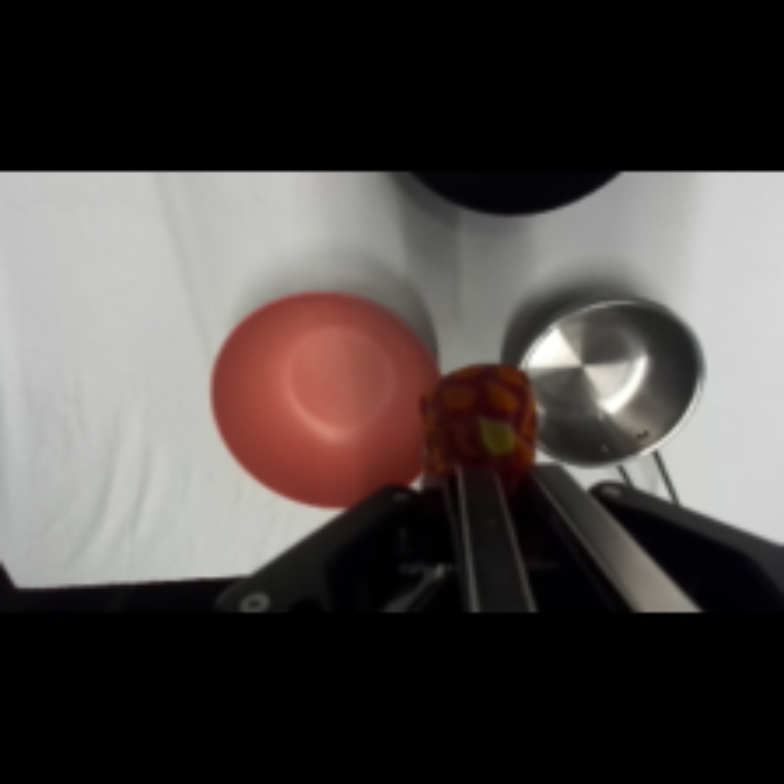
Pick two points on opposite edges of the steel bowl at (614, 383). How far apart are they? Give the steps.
True size ~ 12.4 cm
Opposite edges: (600, 302), (632, 456)
Apparent size = sqrt((632 - 600)**2 + (456 - 302)**2) = 157 px
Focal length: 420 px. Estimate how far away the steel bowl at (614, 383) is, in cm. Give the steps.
Depth = focal length * true size / apparent size = 420 * 12.4 / 157 = 33.2 cm
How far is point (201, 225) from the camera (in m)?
0.319
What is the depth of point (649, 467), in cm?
37.5
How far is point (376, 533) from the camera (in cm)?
9.8
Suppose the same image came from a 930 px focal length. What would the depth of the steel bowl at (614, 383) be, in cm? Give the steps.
Depth = focal length * true size / apparent size = 930 * 12.4 / 157 = 73.5 cm
